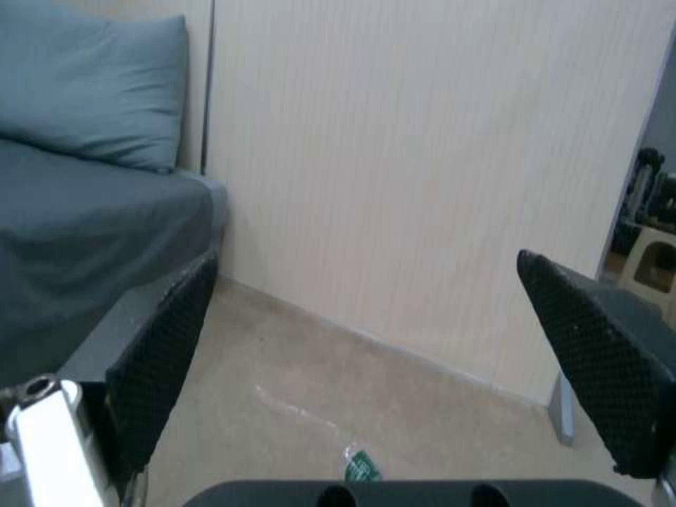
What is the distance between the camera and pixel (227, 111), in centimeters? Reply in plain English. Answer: Pixel (227, 111) lies at roughly 122.4 cm from the camera.
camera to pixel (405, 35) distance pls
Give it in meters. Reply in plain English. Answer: From where the picture was taken, pixel (405, 35) is about 0.981 m away.
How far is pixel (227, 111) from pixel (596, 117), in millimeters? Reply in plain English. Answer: The distance from pixel (227, 111) to pixel (596, 117) is 1119 mm.
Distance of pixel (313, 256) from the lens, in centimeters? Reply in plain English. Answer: The camera sees pixel (313, 256) at a depth of 122.7 cm.
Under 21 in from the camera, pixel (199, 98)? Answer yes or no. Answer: no
